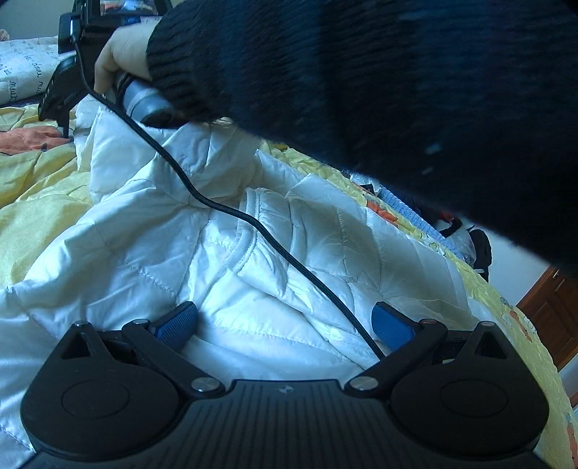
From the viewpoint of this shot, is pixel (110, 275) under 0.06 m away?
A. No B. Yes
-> A
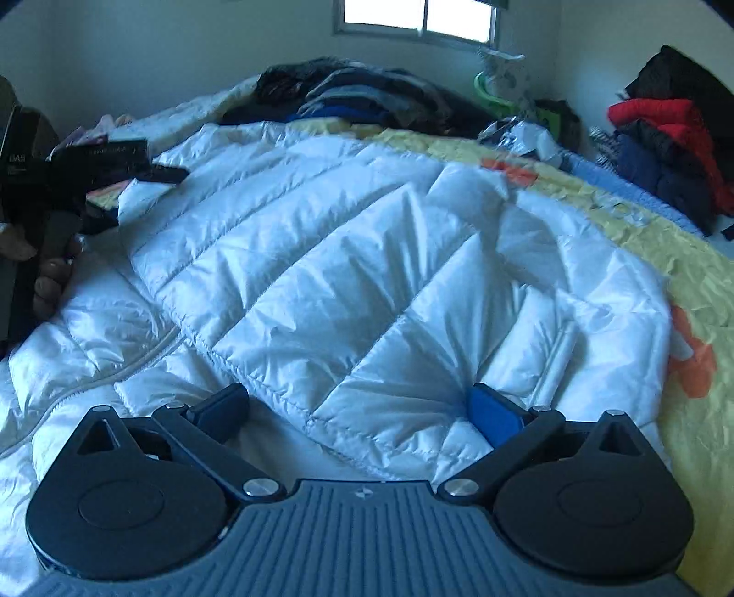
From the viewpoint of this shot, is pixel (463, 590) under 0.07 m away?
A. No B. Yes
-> B
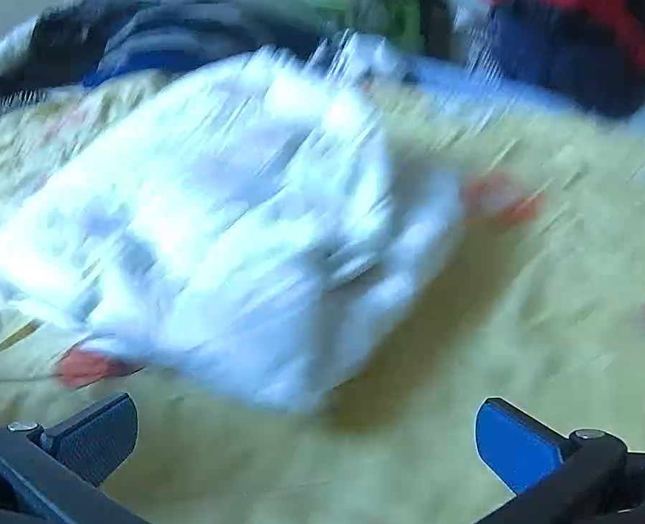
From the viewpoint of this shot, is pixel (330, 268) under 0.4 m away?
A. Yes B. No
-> A
